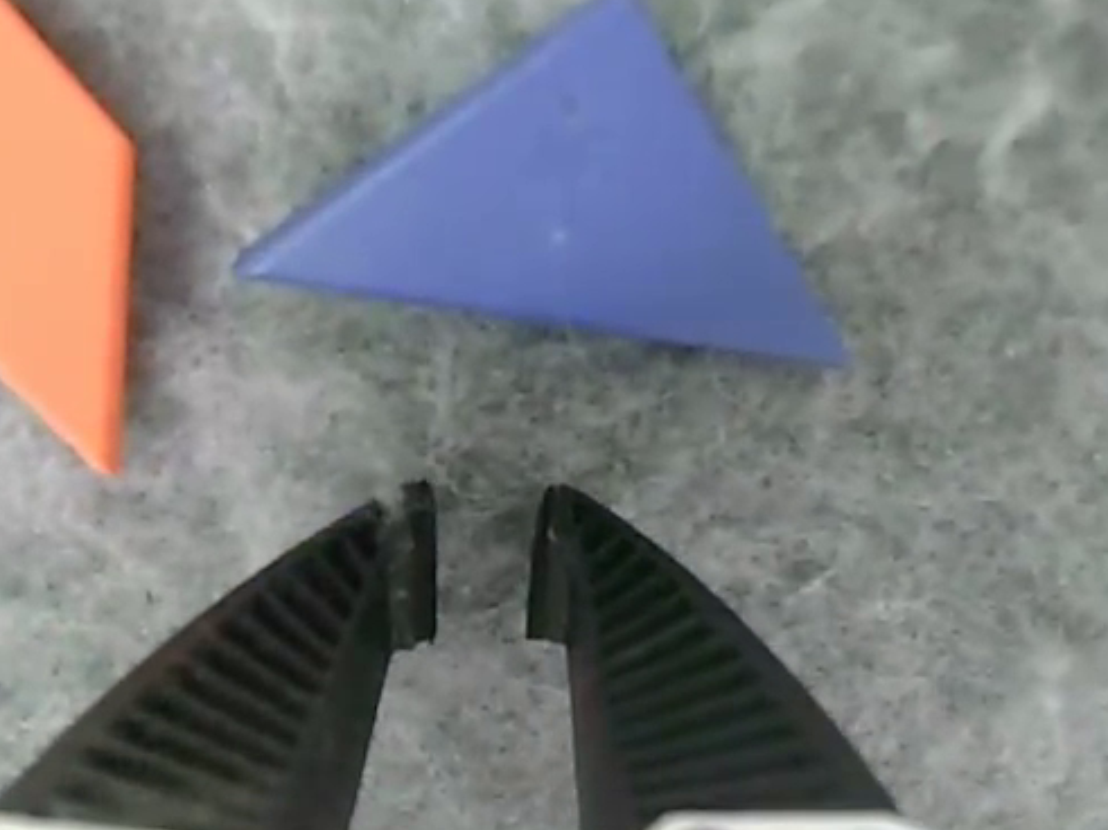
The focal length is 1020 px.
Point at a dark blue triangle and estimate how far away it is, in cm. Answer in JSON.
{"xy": [572, 210], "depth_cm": 10.1}
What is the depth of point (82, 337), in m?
0.10
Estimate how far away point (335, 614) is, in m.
0.10
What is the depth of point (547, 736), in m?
0.13
